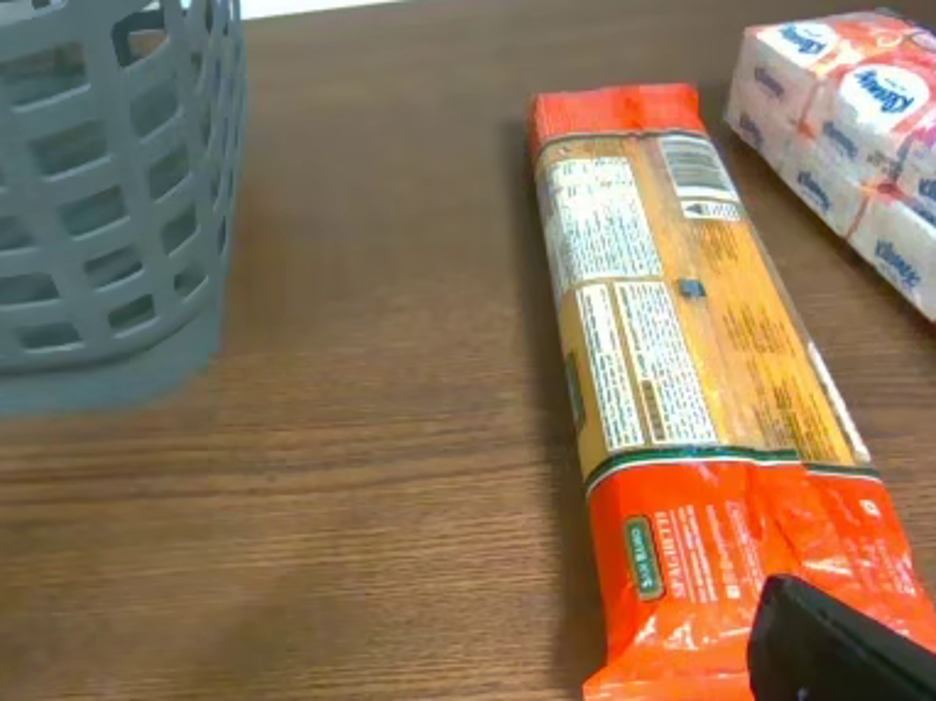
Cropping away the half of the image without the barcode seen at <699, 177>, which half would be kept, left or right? Right
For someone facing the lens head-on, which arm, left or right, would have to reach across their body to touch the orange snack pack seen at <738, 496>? Right
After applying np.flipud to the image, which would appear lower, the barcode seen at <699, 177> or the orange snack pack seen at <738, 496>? The barcode
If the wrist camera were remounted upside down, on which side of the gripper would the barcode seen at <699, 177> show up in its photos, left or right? Left
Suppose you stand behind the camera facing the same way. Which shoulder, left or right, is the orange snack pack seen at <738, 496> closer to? Right
